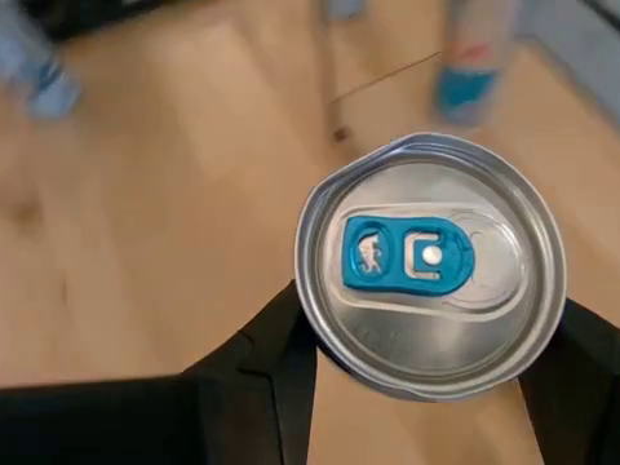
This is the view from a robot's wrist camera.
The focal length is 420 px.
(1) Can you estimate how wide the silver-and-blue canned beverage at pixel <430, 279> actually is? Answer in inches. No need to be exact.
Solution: around 2 inches
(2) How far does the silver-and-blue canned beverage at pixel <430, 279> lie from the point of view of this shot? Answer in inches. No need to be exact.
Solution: around 3 inches
